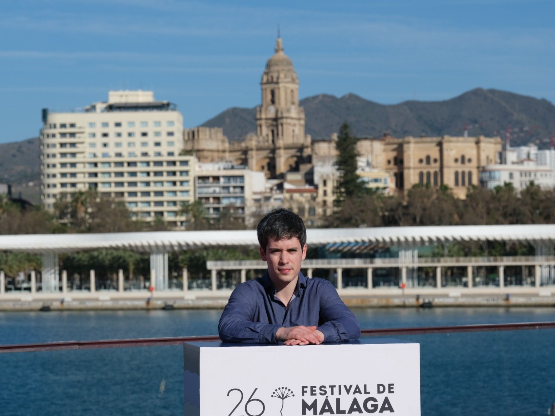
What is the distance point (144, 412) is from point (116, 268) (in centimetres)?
5259

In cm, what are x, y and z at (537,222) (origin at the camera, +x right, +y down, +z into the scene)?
(1773, 96, 6658)

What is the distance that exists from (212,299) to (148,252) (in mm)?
12368

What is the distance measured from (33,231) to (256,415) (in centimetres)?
6841

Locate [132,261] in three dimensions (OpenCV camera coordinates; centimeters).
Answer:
(-858, 318, 5828)

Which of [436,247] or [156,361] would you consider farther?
[436,247]

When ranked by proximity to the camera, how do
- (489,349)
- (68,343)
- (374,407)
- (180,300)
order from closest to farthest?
(374,407) < (68,343) < (489,349) < (180,300)

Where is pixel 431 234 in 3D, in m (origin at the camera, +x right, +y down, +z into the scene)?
(8.33, 1.43, 52.92)

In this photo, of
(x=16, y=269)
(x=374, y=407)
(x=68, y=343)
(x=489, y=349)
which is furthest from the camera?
(x=16, y=269)

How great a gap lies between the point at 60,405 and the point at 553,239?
49.4 metres

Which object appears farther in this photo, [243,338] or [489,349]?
[489,349]

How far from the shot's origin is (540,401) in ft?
24.5

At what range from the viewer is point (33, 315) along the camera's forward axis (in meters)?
46.7

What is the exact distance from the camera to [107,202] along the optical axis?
7725 cm

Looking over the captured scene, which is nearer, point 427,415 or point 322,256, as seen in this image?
point 427,415

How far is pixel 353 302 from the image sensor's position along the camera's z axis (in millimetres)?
48298

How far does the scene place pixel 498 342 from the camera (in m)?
6.78

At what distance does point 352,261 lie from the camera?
52857 millimetres

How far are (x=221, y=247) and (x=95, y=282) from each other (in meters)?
9.13

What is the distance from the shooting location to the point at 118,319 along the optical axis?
44351mm

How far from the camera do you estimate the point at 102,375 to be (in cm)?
791

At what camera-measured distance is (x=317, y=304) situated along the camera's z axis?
14.1 feet

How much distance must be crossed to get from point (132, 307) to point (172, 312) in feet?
11.6
